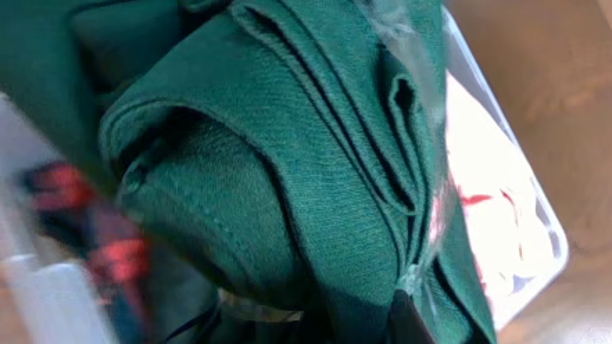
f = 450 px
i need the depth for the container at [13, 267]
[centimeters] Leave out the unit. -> 23.5
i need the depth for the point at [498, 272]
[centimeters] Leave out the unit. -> 35.3
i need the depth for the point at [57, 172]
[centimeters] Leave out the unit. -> 33.4
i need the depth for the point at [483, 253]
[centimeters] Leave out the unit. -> 34.3
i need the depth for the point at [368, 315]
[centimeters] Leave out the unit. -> 7.8
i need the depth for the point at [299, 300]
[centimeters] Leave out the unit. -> 8.3
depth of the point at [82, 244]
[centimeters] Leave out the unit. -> 32.9
